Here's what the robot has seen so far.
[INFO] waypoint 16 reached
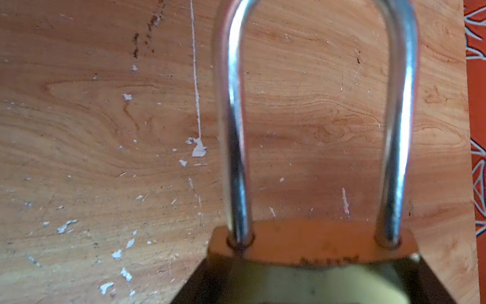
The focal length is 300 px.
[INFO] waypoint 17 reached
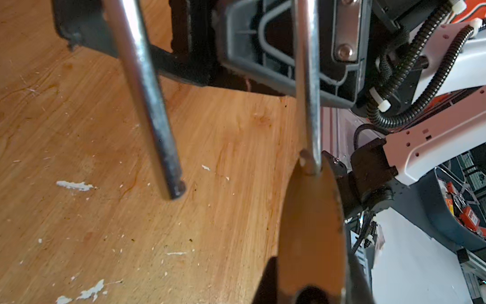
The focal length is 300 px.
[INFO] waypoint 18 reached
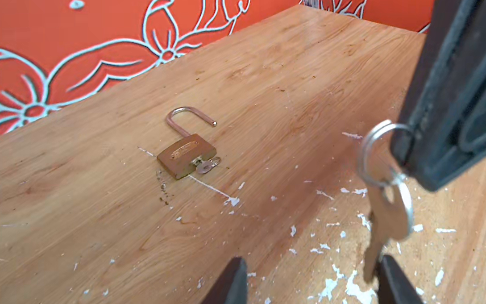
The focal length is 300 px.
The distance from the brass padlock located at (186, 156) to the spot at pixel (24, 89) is 0.32 m.
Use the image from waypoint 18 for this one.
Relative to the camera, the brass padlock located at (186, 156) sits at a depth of 0.40 m.
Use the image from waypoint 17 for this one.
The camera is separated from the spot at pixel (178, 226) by 0.37 m.
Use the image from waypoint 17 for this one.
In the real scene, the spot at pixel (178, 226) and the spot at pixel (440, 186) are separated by 0.70 m, point to point.
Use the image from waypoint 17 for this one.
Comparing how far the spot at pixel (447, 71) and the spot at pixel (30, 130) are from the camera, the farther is the spot at pixel (30, 130).
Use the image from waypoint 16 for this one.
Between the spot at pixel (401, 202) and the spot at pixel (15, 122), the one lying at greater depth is the spot at pixel (15, 122).
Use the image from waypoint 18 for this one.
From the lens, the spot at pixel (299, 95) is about 0.48 m away.
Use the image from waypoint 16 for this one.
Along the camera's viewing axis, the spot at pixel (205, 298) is 0.09 m out.
